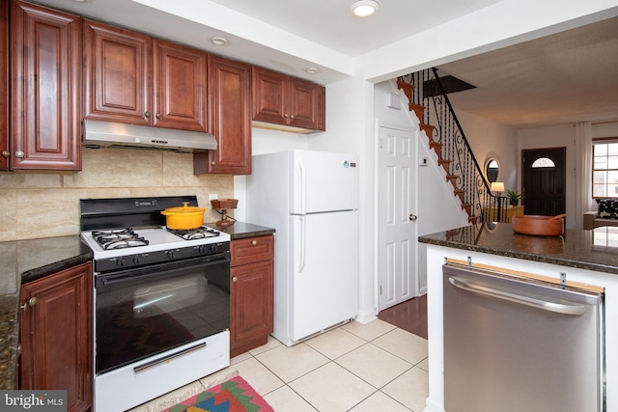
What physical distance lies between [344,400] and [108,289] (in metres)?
1.53

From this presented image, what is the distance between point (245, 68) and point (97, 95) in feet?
3.75

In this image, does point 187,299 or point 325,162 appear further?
point 325,162

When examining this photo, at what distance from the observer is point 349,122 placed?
3.15 meters

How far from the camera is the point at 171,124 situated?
7.73 feet

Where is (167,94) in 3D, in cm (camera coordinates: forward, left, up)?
(233, 100, 79)

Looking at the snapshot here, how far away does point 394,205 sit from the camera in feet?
11.2

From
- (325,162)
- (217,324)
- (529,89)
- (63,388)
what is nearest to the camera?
(63,388)

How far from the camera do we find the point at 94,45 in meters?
2.05

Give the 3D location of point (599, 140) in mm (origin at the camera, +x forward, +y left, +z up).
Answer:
(7270, -6406, 1450)

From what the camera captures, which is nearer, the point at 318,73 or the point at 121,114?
the point at 121,114

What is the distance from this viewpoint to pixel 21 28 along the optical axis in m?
1.82

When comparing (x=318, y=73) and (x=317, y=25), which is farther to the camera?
(x=318, y=73)

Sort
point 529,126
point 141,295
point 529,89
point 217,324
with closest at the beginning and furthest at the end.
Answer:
point 141,295
point 217,324
point 529,89
point 529,126

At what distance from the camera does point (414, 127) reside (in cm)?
365

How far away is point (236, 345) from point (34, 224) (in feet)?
5.27

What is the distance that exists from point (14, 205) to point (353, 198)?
8.10 feet

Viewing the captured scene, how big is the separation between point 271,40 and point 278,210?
51.8 inches

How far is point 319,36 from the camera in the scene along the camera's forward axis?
105 inches

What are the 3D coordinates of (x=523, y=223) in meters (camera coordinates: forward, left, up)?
(1.91, -1.25, -0.10)

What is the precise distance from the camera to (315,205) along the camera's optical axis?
2.70m

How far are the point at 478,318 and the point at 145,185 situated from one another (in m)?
2.46

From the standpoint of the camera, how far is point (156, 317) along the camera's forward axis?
6.66 ft
